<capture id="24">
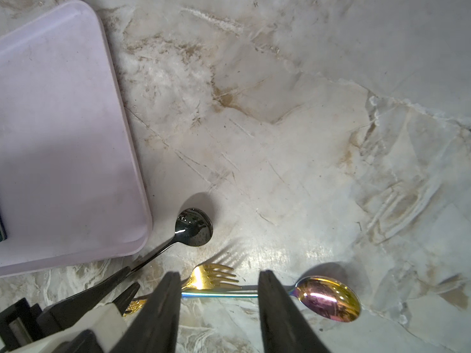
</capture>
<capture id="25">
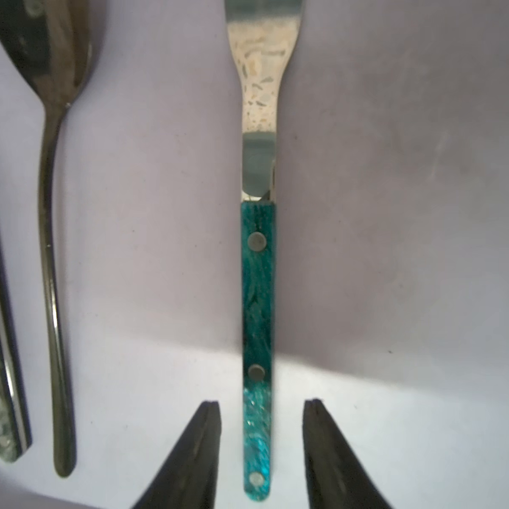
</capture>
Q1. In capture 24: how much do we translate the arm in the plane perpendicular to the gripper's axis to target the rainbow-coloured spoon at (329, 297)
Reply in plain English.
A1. 9.7cm right and 10.1cm down to line up with the rainbow-coloured spoon at (329, 297).

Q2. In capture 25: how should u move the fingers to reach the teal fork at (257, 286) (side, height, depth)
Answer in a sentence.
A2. You'd move 0.3cm left, 3.4cm up and 2.1cm forward.

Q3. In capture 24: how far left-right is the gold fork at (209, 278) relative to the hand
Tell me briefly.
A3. Best guess: 1.4cm left.

